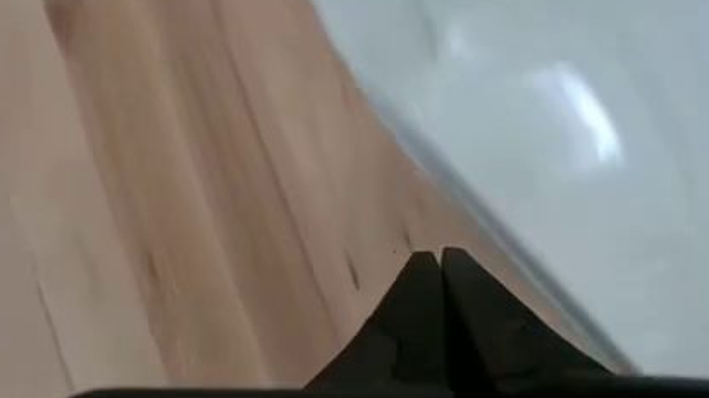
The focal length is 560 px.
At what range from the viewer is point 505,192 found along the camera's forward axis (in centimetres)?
23.0

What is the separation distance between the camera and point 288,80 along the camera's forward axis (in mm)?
248

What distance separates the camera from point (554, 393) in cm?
5.4

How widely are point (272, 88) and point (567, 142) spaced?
0.421 feet

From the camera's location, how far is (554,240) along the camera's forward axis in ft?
0.740

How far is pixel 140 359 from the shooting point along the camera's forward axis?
255 millimetres

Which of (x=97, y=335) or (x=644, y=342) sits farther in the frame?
(x=97, y=335)

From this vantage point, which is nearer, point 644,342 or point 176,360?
point 644,342

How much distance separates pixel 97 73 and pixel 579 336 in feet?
0.802

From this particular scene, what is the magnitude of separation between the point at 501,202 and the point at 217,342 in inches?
5.38

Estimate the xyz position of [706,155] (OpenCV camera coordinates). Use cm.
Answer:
(14.0, -1.7, 21.6)

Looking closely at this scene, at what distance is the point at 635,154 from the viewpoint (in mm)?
221

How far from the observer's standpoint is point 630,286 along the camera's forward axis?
0.219 metres

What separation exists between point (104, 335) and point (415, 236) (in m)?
0.148

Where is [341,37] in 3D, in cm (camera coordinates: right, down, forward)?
(-0.5, -7.1, 24.5)

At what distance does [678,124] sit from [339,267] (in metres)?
0.150

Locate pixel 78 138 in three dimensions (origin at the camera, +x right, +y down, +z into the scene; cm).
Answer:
(-12.9, -2.8, 26.5)

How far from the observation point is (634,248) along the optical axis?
0.220 m

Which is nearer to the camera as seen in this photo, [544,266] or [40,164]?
[544,266]

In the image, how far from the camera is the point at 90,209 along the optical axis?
0.263 metres
